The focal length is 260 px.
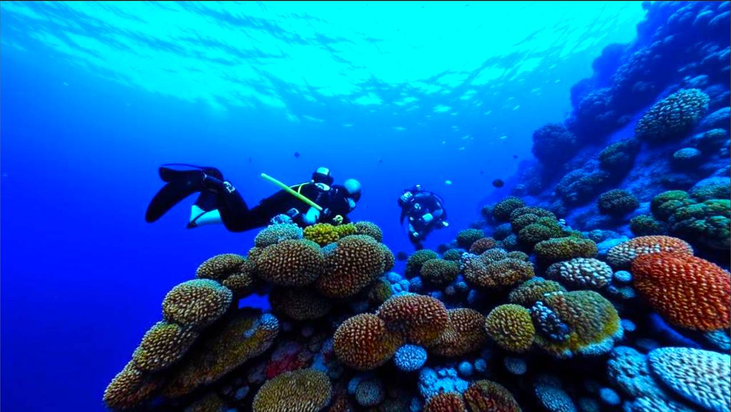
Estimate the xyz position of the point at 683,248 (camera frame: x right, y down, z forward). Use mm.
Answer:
(4329, 574, 3551)

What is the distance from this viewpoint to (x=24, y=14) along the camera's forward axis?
2445 centimetres

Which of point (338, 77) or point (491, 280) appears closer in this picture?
point (491, 280)

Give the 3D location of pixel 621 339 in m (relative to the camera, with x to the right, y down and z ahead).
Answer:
(2.85, 1.49, 2.91)

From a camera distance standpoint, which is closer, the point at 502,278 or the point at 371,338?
the point at 371,338

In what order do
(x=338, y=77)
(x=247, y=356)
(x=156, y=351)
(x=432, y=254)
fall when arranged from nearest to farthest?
1. (x=156, y=351)
2. (x=247, y=356)
3. (x=432, y=254)
4. (x=338, y=77)

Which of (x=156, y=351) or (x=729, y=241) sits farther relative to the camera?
(x=729, y=241)

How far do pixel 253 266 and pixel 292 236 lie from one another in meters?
0.80

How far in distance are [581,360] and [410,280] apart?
3.25 m

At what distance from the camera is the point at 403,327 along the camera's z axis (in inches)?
134

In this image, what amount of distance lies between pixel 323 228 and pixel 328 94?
119 feet

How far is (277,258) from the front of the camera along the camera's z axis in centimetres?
351

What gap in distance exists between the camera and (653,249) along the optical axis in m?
3.55

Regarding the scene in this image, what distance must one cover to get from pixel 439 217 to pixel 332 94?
31.2 metres

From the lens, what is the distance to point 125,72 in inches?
1368

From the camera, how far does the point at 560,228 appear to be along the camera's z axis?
16.8 feet

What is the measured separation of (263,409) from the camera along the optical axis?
3.03 meters

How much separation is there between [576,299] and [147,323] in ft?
121

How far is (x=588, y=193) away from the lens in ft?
34.8

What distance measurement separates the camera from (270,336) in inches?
151

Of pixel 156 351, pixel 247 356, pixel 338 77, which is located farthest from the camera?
pixel 338 77

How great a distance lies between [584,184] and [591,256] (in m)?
8.78

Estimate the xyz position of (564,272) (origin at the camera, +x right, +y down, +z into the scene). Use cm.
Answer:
(280, 93, 368)
